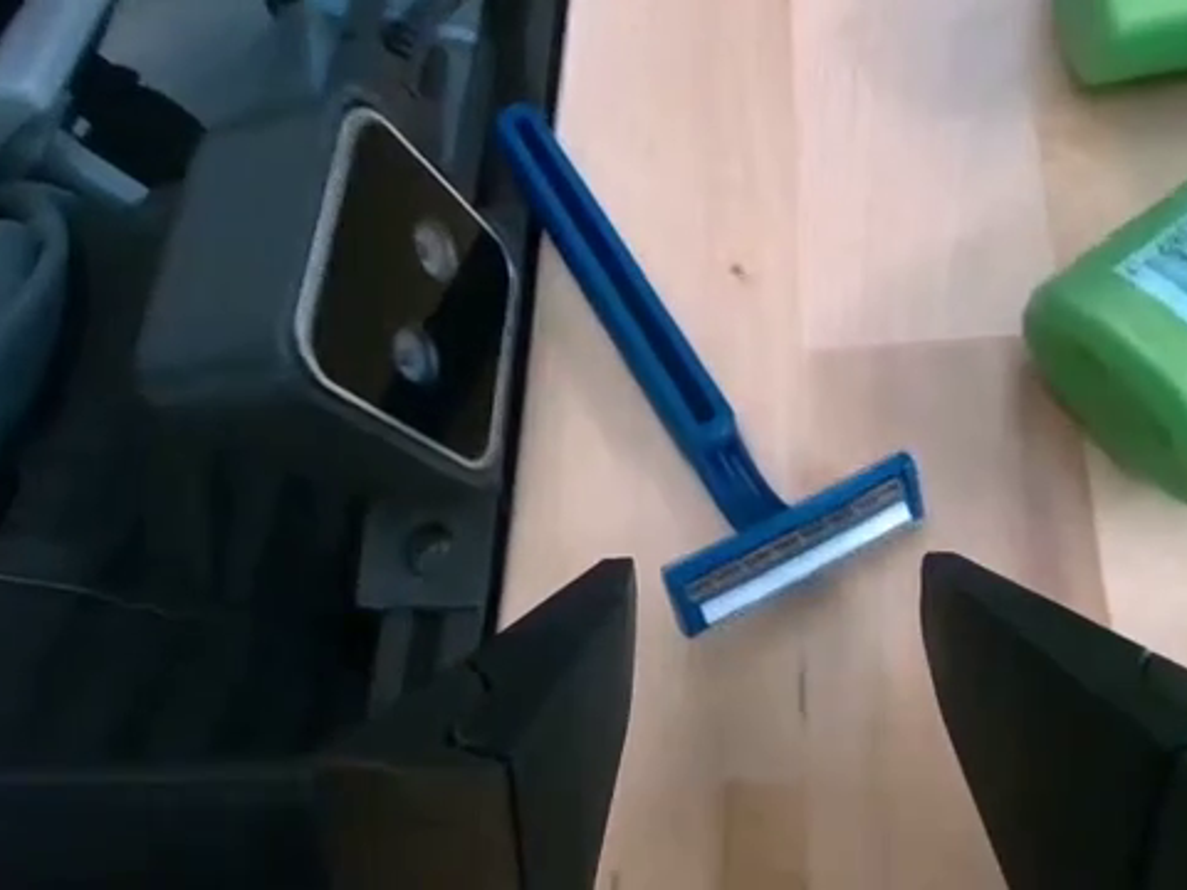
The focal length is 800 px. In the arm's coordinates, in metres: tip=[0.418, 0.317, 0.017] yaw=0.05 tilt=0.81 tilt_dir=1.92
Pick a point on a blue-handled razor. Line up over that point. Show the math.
Blue-handled razor: pixel (795, 540)
Where the gripper would land: (798, 587)
Gap right in the picture: about -0.001 m
Gap up in the picture: about 0.007 m
Picture right, in the arm's axes = (cos(yaw), sin(yaw)) = (cos(0.05), sin(0.05)) = (0.999, 0.050)
Picture up, in the arm's axes = (-sin(yaw), cos(yaw)) = (-0.050, 0.999)
Move = gap right * picture right + gap up * picture up = -0.001 * (0.999, 0.050) + 0.007 * (-0.050, 0.999) = (-0.001, 0.007) m
Goal = tip + move = (0.418, 0.317) + (-0.001, 0.007) = (0.417, 0.324) m
Distance to move = sqrt((-0.001)^2 + 0.007^2) = 0.007 m
Lined up already (within 0.02 m)? 0.007 < 0.02, so yes
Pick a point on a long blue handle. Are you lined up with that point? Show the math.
Long blue handle: pixel (686, 396)
Where the gripper would land: (798, 587)
Gap right in the picture: about -0.020 m
Gap up in the picture: about 0.036 m
Picture right, in the arm's axes = (cos(yaw), sin(yaw)) = (cos(0.05), sin(0.05)) = (0.999, 0.050)
Picture up, in the arm's axes = (-sin(yaw), cos(yaw)) = (-0.050, 0.999)
Move = gap right * picture right + gap up * picture up = -0.020 * (0.999, 0.050) + 0.036 * (-0.050, 0.999) = (-0.022, 0.035) m
Goal = tip + move = (0.418, 0.317) + (-0.022, 0.035) = (0.396, 0.352) m
Distance to move = sqrt((-0.022)^2 + 0.035^2) = 0.041 m
Lined up (within 0.02 m)? 0.041 >= 0.02, so no
